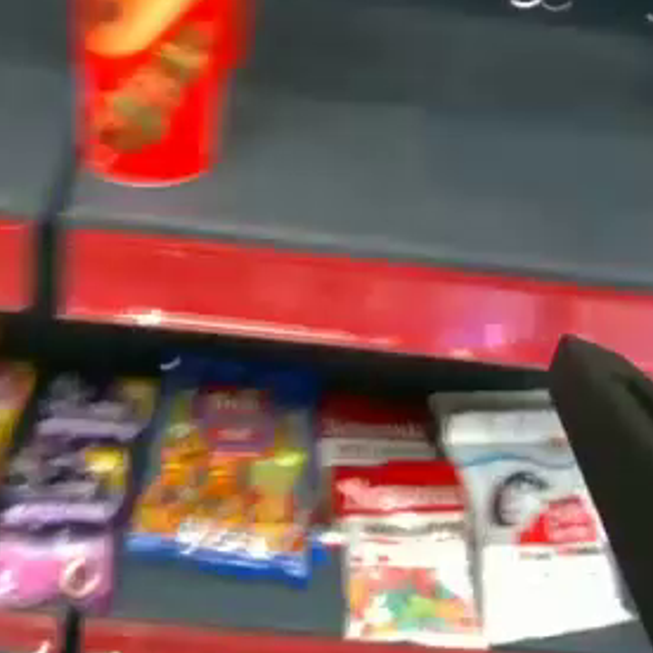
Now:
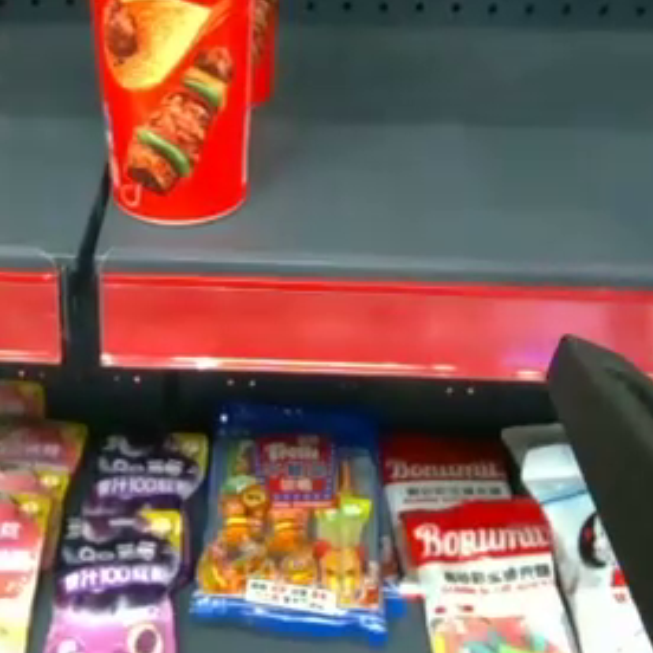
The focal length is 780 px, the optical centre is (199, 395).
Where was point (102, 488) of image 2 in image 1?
[47, 427]
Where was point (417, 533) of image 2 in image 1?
[343, 487]
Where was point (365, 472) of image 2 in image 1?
[300, 426]
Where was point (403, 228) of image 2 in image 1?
[354, 207]
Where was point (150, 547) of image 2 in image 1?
[90, 487]
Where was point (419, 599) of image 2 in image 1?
[340, 548]
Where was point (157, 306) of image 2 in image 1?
[120, 264]
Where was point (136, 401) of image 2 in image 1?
[84, 340]
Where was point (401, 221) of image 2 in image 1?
[352, 200]
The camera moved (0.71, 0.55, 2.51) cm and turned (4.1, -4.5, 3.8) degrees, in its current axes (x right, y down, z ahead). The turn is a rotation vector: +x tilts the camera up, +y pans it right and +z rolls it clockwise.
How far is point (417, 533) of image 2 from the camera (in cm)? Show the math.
In image 1: (343, 487)
Lens distortion: small
Corrected for the turn = (343, 487) rotated by (-4.1, 4.5, -3.8) degrees = (417, 534)
Disparity in y = 534 - 533 = 1 px, too small to triangulate
Depth by eye: about 67.5 cm
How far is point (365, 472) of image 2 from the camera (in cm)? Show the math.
In image 1: (300, 426)
Lens distortion: small
Corrected for the turn = (300, 426) rotated by (-4.1, 4.5, -3.8) degrees = (367, 474)
Disparity in x = 367 - 365 = 2 px, too small to triangulate
Depth by eye: about 73.2 cm
